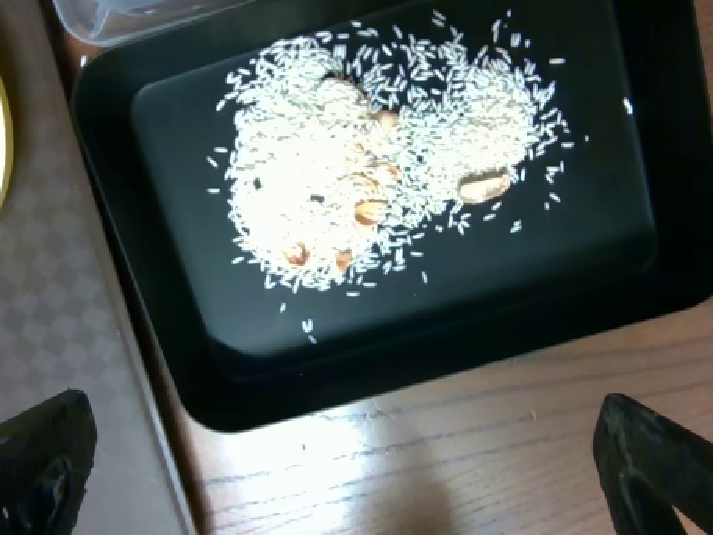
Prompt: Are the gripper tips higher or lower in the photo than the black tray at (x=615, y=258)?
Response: lower

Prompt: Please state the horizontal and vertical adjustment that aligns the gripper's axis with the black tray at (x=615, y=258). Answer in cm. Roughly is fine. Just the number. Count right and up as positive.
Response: 15, -5

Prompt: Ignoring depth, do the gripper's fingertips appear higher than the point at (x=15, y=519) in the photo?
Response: yes

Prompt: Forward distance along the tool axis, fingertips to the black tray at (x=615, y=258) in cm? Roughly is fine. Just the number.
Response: 18

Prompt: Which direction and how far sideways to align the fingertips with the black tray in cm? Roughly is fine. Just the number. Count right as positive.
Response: 15

